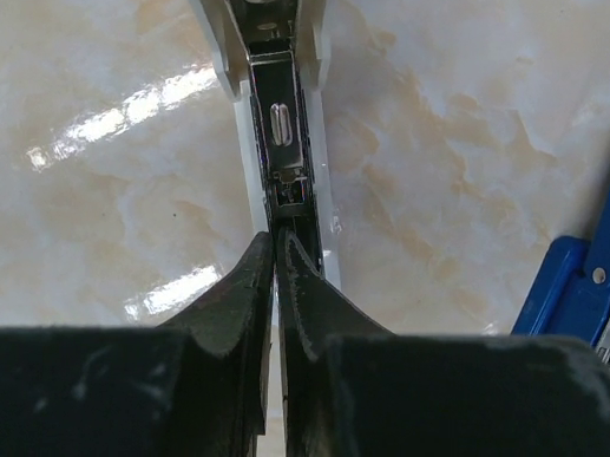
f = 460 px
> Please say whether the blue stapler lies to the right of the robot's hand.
yes
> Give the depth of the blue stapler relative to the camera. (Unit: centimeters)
~16.8 cm
